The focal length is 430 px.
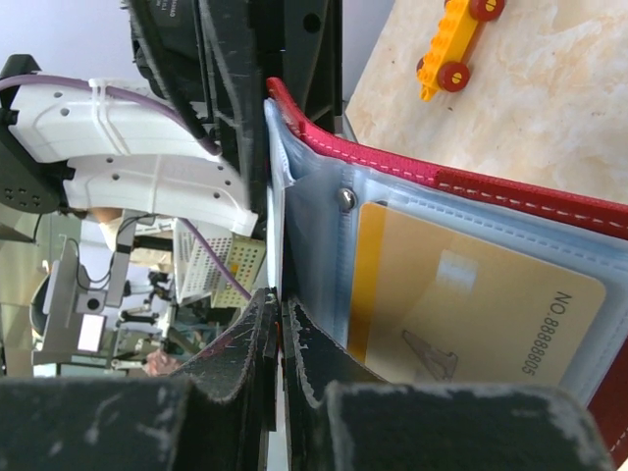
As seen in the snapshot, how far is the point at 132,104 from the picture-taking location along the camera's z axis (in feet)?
1.132

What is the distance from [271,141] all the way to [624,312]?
0.113m

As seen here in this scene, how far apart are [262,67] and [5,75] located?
0.302 m

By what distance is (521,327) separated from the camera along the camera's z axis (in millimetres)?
109

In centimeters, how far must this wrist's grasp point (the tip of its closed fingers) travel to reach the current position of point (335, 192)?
5.0

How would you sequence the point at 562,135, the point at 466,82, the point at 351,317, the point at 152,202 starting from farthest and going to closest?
1. the point at 152,202
2. the point at 466,82
3. the point at 562,135
4. the point at 351,317

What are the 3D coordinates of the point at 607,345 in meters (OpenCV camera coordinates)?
(0.070, 0.026, 0.103)

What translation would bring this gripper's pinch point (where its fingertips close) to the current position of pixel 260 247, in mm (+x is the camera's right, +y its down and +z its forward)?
(-107, 6, 787)

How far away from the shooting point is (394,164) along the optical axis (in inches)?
4.08

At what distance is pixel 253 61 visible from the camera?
0.172m

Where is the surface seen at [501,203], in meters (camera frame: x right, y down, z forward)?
(0.042, -0.007, 0.097)

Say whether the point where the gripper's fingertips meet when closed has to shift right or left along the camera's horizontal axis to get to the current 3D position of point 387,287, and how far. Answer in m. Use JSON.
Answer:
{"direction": "right", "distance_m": 0.033}

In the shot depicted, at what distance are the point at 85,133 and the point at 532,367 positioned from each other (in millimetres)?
372

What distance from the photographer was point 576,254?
0.314 feet

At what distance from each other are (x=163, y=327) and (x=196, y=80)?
9.198 ft

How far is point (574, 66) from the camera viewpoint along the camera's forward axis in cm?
30.4

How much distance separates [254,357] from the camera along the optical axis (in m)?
0.085

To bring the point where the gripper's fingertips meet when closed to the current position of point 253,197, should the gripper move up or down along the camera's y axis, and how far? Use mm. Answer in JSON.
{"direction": "up", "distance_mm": 36}

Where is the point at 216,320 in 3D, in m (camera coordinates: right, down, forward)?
(-0.871, 0.754, 3.725)

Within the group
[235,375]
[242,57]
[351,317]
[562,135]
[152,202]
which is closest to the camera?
[235,375]

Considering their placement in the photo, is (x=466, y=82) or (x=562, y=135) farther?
(x=466, y=82)

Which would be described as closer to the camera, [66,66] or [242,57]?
[242,57]

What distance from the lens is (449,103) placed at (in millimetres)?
430

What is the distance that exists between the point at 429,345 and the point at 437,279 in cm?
2.3

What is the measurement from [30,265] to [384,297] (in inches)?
189.24

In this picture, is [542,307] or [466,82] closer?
[542,307]

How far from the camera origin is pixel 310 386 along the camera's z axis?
0.223 feet
